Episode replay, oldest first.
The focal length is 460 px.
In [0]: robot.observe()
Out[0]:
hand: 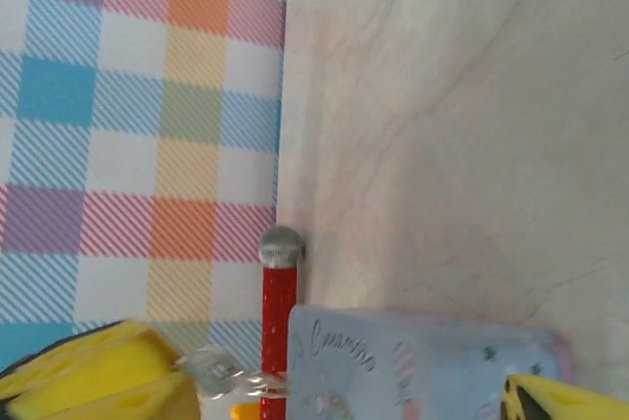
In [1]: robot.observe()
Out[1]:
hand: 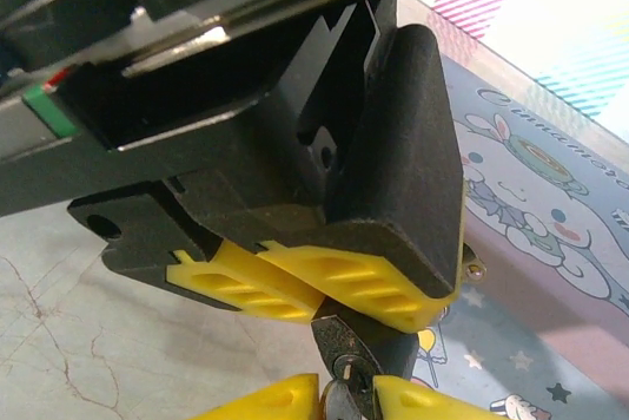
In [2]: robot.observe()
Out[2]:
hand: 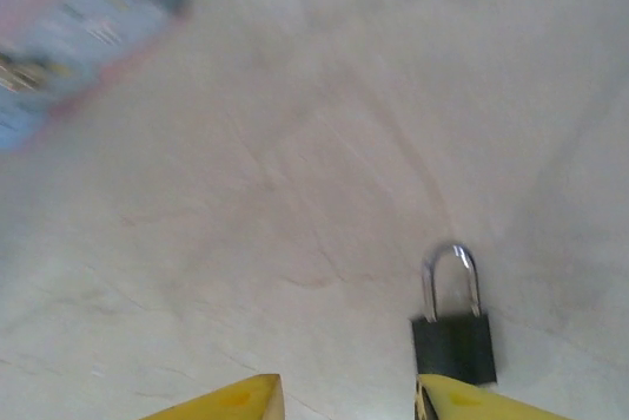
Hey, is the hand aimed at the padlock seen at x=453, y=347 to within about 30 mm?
no
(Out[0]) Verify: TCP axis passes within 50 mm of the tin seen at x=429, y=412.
no
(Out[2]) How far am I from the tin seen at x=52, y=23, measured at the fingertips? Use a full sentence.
The straight-line distance between the gripper tips and the tin seen at x=52, y=23 is 231 mm.
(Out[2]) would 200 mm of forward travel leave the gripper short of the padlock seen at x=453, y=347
no
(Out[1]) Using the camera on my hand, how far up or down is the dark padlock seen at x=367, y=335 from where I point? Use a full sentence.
To bring the jaws onto the dark padlock seen at x=367, y=335 vertically in the wrist view, the gripper should travel 4 mm up.
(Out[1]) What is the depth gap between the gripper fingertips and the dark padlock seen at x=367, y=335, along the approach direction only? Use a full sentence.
For the fingertips to be even with the dark padlock seen at x=367, y=335, the arm must advance 15 mm.
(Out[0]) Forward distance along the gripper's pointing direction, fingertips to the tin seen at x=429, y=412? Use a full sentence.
Ignoring sideways offset, the tin seen at x=429, y=412 is ahead of the fingertips along the gripper's pointing direction by 53 mm.
